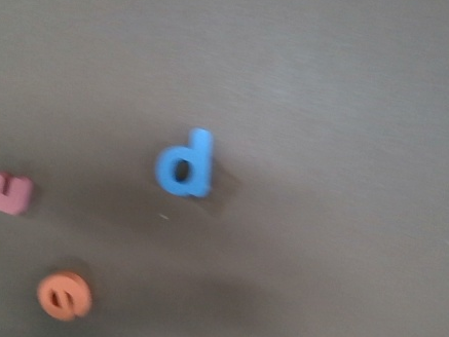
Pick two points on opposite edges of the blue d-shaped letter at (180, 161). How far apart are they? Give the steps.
Real span ~ 2.6 cm
Endpoints: (158, 160), (211, 163)
Span in the image = sqrt((211 - 158)**2 + (163 - 160)**2) = 53 px
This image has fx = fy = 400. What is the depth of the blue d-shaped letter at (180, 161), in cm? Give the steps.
Depth = focal length * real span / span in the image = 400 * 2.6 / 53 = 19.6 cm
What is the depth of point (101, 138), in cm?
20.4
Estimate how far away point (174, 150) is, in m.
0.20
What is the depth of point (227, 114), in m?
0.20
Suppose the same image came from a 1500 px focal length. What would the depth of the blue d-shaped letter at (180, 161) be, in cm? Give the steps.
Depth = focal length * real span / span in the image = 1500 * 2.6 / 53 = 73.6 cm
